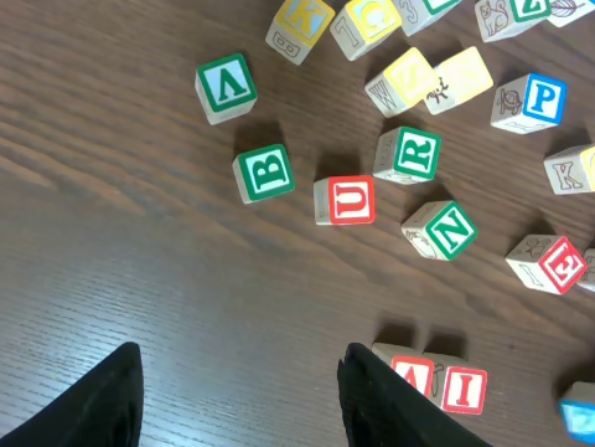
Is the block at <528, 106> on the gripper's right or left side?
Right, that's it.
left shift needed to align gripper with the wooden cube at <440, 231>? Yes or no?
no
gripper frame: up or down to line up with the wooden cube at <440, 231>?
It's down in the gripper's frame.
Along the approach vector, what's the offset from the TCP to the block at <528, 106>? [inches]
8.2 inches along the approach axis.
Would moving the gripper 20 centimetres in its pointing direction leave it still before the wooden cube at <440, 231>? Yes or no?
no
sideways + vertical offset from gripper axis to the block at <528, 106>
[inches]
It's 7.8 inches right and 1.0 inches up in the gripper's frame.
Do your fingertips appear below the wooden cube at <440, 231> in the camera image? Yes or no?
Yes.
